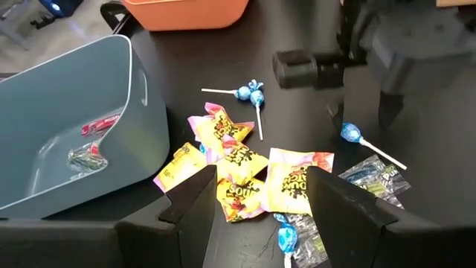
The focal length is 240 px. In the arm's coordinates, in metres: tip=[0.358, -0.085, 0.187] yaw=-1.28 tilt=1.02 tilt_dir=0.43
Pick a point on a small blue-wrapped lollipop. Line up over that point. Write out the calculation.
Small blue-wrapped lollipop: pixel (256, 97)
Spot straight below the gripper: (289, 255)
Gap right in the picture ≈ -0.020 m
Gap up in the picture ≈ 0.203 m
Picture right, in the arm's axes = (cos(yaw), sin(yaw)) = (cos(-1.28), sin(-1.28)) = (0.287, -0.958)
Picture up, in the arm's axes = (-sin(yaw), cos(yaw)) = (0.958, 0.287)
Move = gap right × picture right + gap up × picture up = -0.020 × (0.287, -0.958) + 0.203 × (0.958, 0.287) = (0.189, 0.077) m
New position = tip + move = (0.358, -0.085) + (0.189, 0.077) = (0.547, -0.008) m
Length of the move = √(0.189² + 0.077²) = 0.204 m
Lined up to begin with (within 0.02 m)? 0.204 ≥ 0.02, so no
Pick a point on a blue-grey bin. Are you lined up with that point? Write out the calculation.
Blue-grey bin: pixel (91, 84)
Spot straight below the gripper: (289, 255)
Gap right in the picture ≈ -0.273 m
Gap up in the picture ≈ 0.245 m
Picture right, in the arm's axes = (cos(yaw), sin(yaw)) = (cos(-1.28), sin(-1.28)) = (0.287, -0.958)
Picture up, in the arm's axes = (-sin(yaw), cos(yaw)) = (0.958, 0.287)
Move = gap right × picture right + gap up × picture up = -0.273 × (0.287, -0.958) + 0.245 × (0.958, 0.287) = (0.156, 0.332) m
New position = tip + move = (0.358, -0.085) + (0.156, 0.332) = (0.514, 0.247) m
Length of the move = √(0.156² + 0.332²) = 0.367 m
Lined up (within 0.02 m)? 0.367 ≥ 0.02, so no
